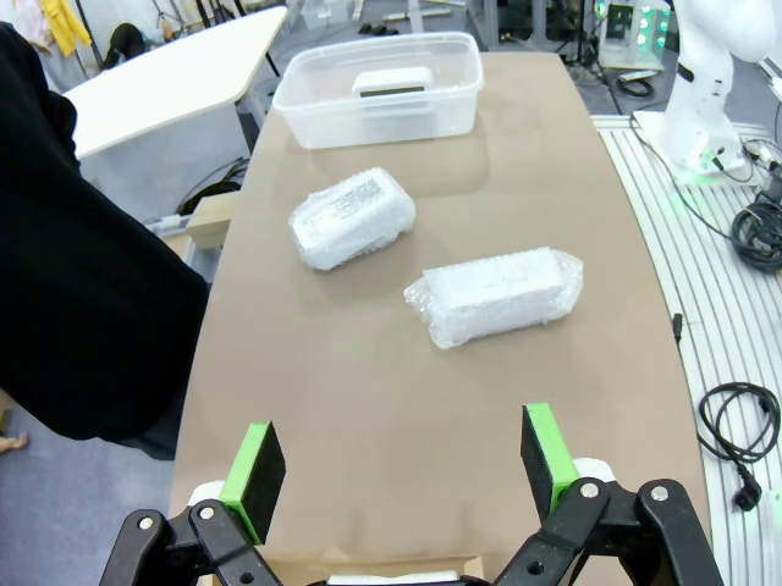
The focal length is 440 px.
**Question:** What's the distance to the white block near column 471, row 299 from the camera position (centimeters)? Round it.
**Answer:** 43

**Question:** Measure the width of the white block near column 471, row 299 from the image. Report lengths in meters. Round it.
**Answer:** 0.08

